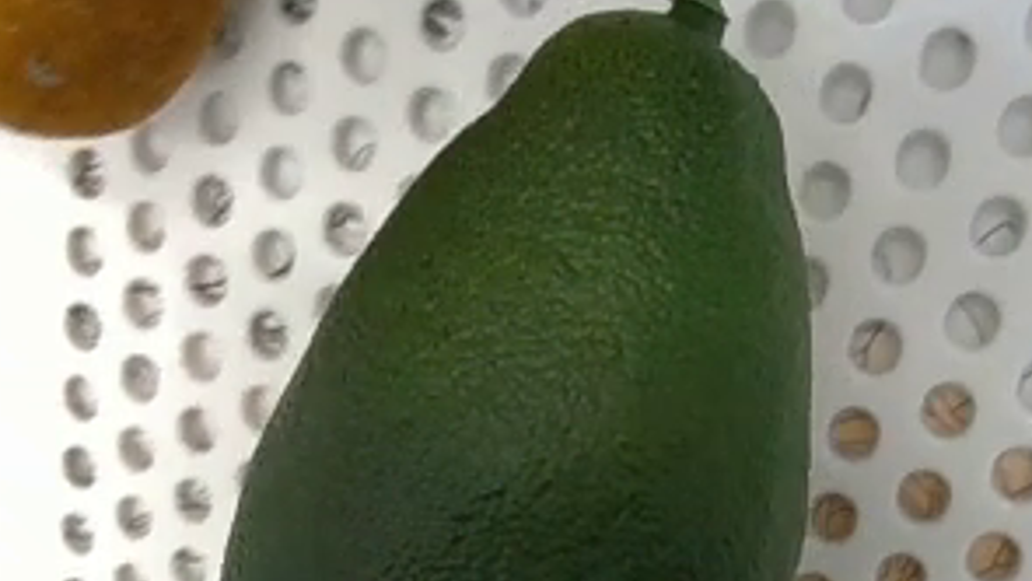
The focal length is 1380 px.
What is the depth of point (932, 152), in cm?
16.6
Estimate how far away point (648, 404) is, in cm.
11.6
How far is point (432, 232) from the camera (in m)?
0.125
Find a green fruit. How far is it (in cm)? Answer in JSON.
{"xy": [516, 551], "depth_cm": 11.5}
